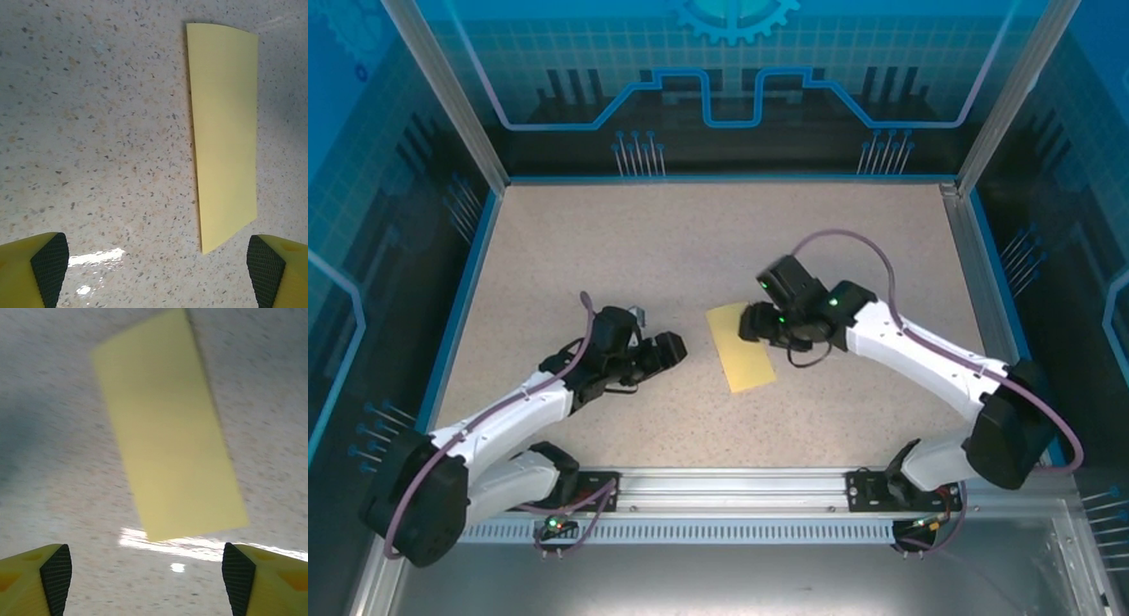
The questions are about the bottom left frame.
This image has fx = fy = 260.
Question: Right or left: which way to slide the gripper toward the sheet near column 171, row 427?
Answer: right

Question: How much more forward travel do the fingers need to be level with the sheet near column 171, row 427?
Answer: around 6.0 inches

